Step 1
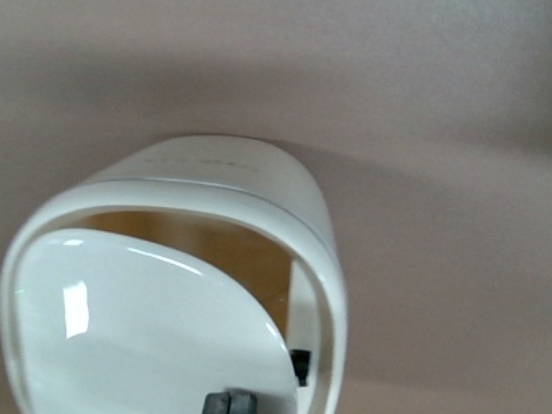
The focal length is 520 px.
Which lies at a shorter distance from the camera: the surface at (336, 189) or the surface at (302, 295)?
The surface at (302, 295)
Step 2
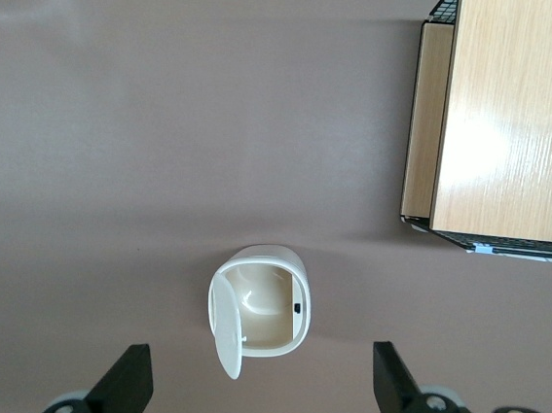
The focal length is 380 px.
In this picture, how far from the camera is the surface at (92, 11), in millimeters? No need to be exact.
606mm
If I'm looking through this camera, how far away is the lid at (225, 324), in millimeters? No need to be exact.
466mm
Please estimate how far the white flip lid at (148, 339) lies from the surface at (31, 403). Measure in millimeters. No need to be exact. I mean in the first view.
65mm
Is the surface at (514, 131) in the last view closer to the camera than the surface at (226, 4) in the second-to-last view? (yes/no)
No
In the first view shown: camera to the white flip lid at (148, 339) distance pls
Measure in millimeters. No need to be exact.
177mm
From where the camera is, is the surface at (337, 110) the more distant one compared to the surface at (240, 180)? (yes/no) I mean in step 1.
Yes
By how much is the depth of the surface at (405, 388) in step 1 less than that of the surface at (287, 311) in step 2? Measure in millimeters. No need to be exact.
261mm
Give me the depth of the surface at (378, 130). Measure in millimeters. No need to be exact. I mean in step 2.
585mm
